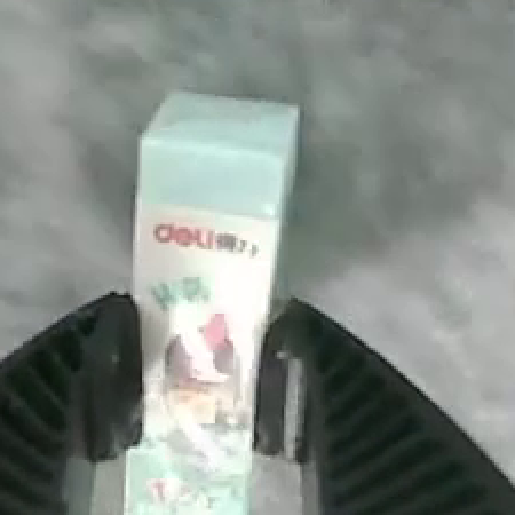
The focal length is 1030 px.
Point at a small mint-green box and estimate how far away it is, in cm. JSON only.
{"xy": [218, 156], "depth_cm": 10.9}
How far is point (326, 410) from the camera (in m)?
0.110
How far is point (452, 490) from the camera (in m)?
0.096
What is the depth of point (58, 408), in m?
0.106
